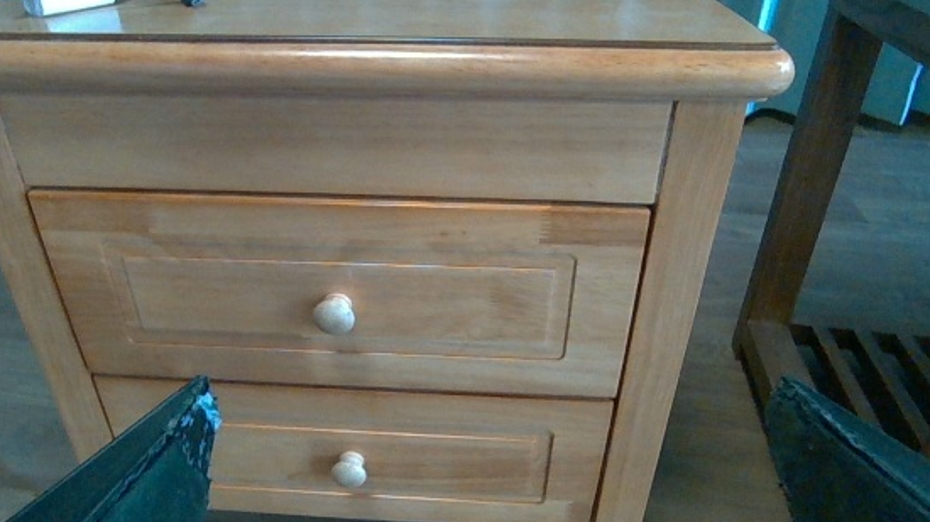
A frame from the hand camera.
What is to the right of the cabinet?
dark wooden furniture with a slatted shelf

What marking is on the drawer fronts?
a grooved rectangular outline

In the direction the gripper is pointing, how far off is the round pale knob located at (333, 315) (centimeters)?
25.6

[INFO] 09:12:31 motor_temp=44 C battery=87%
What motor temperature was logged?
The logged motor temperature was 44 C.

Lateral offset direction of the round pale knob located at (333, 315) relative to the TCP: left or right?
left

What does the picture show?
A light wooden cabinet with two knobbed drawers stands next to a darker piece of slatted wooden furniture, with two dark gripper fingers in the foreground.

